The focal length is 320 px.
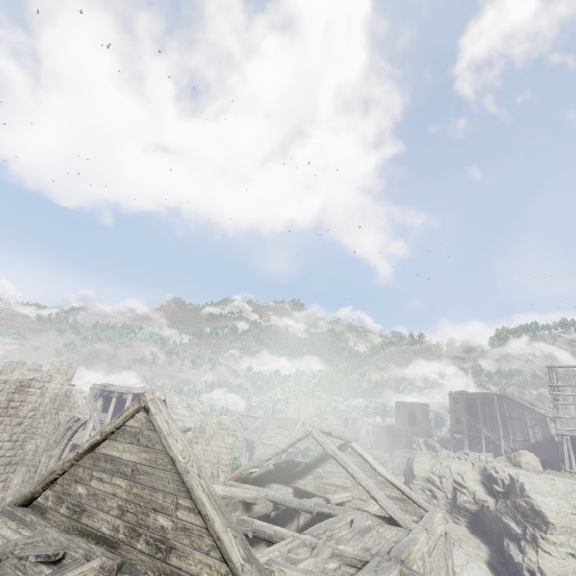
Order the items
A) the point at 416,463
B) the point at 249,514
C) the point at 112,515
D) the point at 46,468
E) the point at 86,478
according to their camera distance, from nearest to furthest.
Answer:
the point at 112,515 → the point at 86,478 → the point at 249,514 → the point at 46,468 → the point at 416,463

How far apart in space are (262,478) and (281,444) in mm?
3448

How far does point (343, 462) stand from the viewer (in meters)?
13.4

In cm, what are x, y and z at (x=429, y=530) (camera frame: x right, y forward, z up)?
(530, 1179, -913)

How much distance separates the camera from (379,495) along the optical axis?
484 inches

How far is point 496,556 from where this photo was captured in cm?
1892

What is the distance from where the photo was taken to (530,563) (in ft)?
54.4

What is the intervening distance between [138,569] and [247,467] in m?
10.1

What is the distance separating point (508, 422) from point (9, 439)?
55003 mm

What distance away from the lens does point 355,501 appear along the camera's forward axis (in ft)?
54.3

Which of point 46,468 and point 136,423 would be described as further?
point 46,468

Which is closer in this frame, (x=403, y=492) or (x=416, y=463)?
(x=403, y=492)

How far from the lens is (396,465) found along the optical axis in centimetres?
4704

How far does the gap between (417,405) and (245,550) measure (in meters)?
64.2

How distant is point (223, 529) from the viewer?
17.9 feet

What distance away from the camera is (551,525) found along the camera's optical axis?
17.2m

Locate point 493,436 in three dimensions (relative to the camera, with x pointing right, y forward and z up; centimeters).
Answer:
(2797, 4298, -2033)

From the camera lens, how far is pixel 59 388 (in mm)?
23018

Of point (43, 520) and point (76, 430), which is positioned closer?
point (43, 520)

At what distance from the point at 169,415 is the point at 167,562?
2670 millimetres

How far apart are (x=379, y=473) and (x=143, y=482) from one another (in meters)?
13.9

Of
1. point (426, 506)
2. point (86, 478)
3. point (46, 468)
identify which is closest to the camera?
point (86, 478)

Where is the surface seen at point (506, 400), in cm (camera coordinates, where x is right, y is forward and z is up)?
(3118, 4517, -1625)
